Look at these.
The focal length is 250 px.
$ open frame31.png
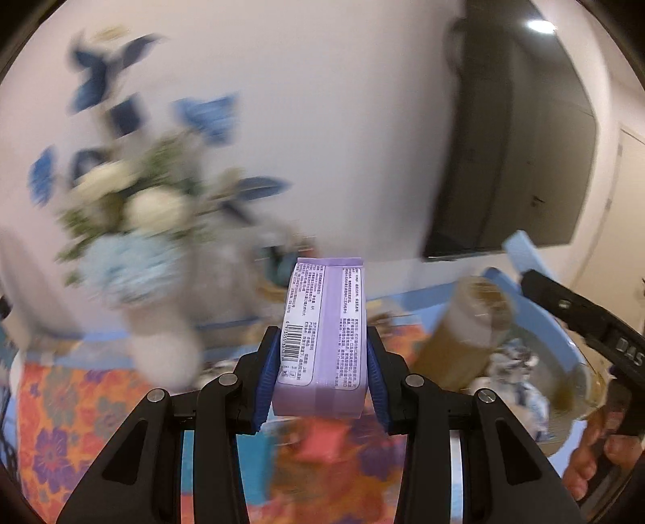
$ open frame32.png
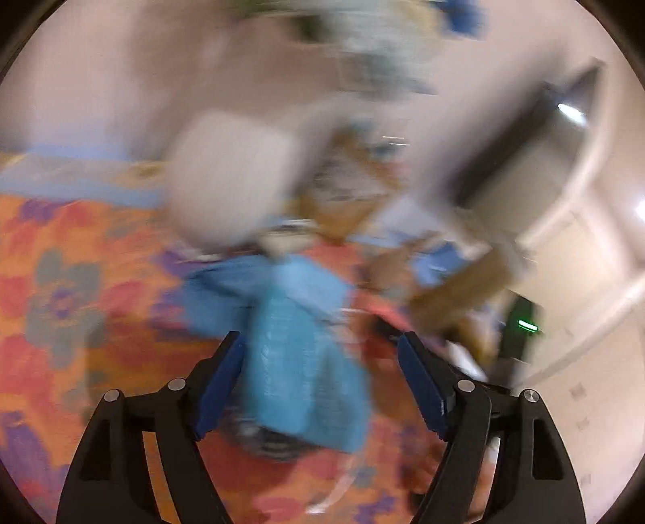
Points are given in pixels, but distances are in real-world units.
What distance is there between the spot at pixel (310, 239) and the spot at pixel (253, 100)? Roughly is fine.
6 in
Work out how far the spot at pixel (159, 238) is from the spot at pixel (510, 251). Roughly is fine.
15 in
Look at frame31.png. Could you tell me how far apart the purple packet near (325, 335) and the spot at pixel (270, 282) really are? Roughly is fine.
8 in
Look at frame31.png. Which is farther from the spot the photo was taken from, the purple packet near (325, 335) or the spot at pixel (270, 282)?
the spot at pixel (270, 282)
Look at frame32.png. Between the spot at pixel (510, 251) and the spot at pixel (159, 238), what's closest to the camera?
the spot at pixel (159, 238)
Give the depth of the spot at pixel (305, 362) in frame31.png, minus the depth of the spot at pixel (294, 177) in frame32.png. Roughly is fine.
-10 in
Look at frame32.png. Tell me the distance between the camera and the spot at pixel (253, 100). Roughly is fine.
8 in
